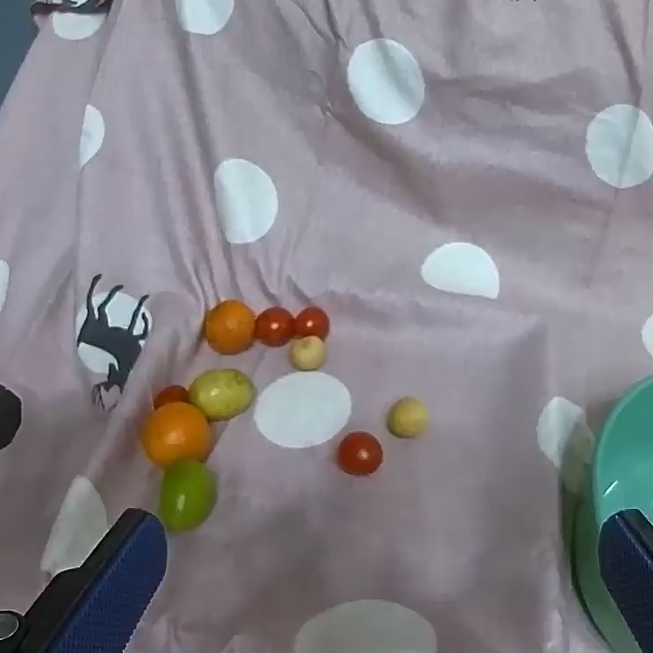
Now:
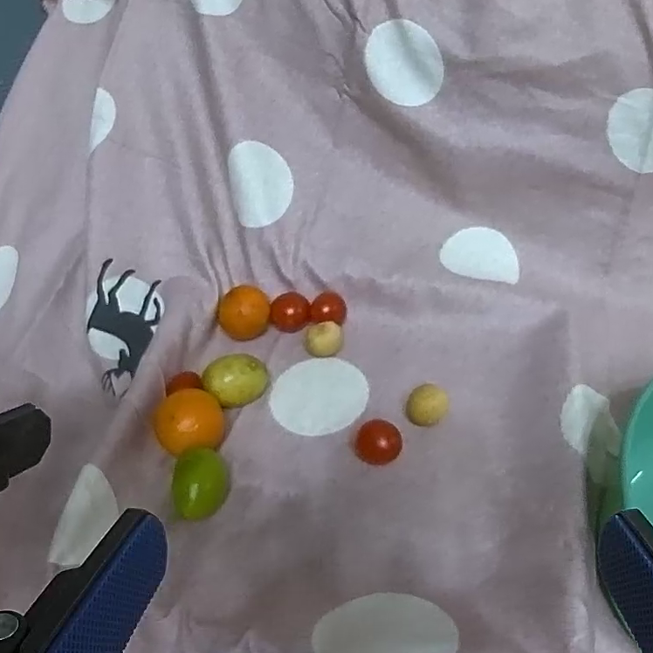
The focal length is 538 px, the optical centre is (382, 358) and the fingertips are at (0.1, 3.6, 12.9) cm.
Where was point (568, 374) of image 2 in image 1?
[546, 387]
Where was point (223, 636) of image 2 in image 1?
[209, 643]
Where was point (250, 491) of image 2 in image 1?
[237, 502]
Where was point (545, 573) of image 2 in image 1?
[521, 581]
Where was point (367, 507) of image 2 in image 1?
[350, 518]
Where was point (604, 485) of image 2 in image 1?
[579, 496]
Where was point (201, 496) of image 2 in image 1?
[188, 506]
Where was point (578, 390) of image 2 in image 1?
[555, 403]
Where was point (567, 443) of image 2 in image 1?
[543, 455]
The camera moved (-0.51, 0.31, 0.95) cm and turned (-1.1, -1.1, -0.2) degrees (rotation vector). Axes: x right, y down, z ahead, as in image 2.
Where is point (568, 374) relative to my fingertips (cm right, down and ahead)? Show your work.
Same point in image 1: (546, 387)
Lens distortion: too large to triangulate
Depth: about 33.7 cm
Right of the camera: about 12.2 cm
Down from the camera: about 1.1 cm
Offset = (right, down, depth) - fingertips = (12.2, 1.1, 33.7) - (0.1, 3.6, 12.9) = (12.1, -2.5, 20.8) cm
Would the fingertips close on that exact spot? no
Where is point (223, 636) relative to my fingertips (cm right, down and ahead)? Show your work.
Same point in image 1: (209, 643)
Lens distortion: too large to triangulate
Depth: about 22.0 cm
Right of the camera: about -7.5 cm
Down from the camera: about 13.0 cm
Offset = (right, down, depth) - fingertips = (-7.5, 13.0, 22.0) - (0.1, 3.6, 12.9) = (-7.6, 9.4, 9.1) cm
Would the fingertips close on that exact spot? no
